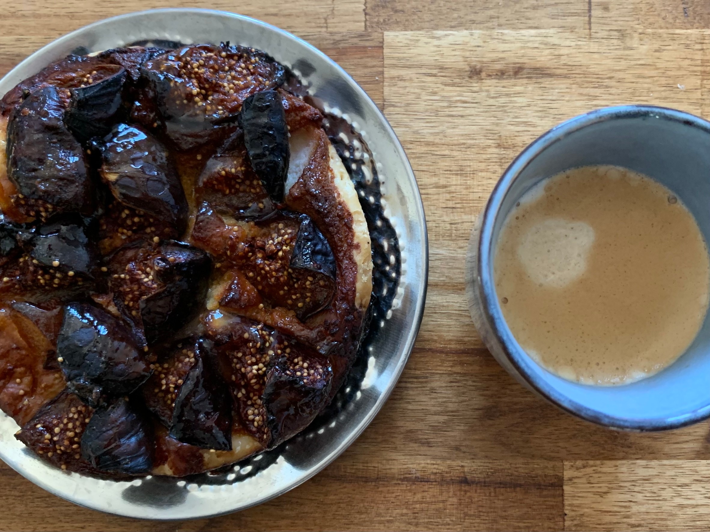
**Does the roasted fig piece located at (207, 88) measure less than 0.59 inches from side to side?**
No

